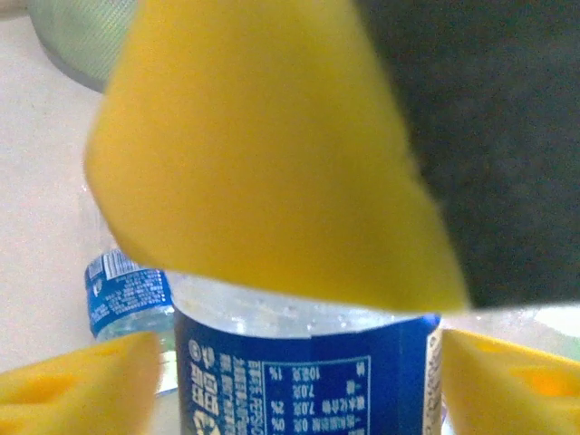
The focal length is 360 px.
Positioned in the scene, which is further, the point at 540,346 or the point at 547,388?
the point at 540,346

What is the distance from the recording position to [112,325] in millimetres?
205

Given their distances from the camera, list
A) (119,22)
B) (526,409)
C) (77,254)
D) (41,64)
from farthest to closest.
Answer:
(41,64)
(119,22)
(77,254)
(526,409)

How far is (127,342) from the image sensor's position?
3.32 inches

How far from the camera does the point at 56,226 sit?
0.912 feet

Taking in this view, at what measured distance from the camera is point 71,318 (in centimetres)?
24.7

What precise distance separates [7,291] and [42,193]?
0.084 metres

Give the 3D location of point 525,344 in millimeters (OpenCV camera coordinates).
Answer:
(238, 130, 358)

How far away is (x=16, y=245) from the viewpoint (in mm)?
261

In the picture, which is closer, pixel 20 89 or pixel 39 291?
pixel 39 291

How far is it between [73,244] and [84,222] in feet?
0.068

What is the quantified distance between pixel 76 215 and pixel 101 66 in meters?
0.152

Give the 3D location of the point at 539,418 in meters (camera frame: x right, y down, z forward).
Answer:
(0.042, 0.034, 0.060)

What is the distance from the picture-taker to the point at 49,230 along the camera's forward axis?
0.274 m

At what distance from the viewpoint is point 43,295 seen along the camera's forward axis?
0.817ft

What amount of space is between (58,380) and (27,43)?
0.434 metres

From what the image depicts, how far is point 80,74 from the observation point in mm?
351
